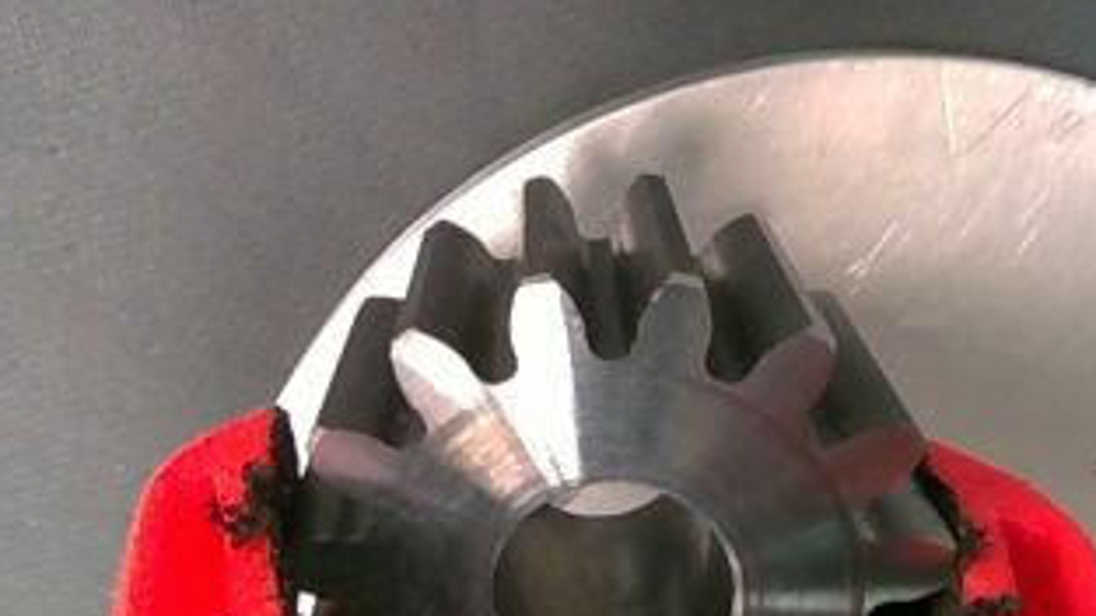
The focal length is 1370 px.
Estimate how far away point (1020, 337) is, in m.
0.13
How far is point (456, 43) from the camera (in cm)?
13.3
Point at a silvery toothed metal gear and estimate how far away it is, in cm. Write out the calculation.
Location: (611, 516)
Edges: (309, 451), (907, 601)
Size in pixels = sqrt((907 - 309)^2 + (601 - 451)^2) = 617 px
Actual size: about 3.8 cm
Distance = focal length * actual size / size in pixels = 1370 * 3.8 / 617 = 8.4 cm
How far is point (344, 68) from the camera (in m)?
0.13
